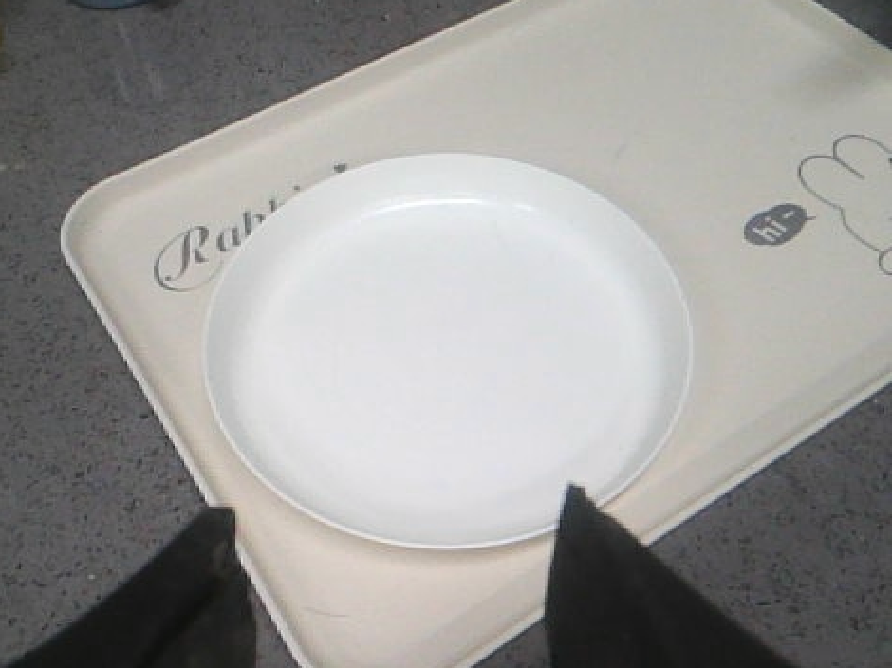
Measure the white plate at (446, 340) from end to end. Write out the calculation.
Actual span ≈ 18.2 cm
Edge pixels: (204, 351), (689, 351)
Span in pixels = 689 − 204 = 485 px
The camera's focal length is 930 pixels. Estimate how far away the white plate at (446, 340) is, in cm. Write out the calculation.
Distance from the camera = focal length × actual span ÷ span in pixels = 930 × 18.2 ÷ 485 = 34.9 cm
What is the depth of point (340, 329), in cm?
37.4
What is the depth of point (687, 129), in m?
0.433
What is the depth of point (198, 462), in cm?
33.8
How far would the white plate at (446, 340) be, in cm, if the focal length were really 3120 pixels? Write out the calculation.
Distance from the camera = focal length × actual span ÷ span in pixels = 3120 × 18.2 ÷ 485 = 117.1 cm
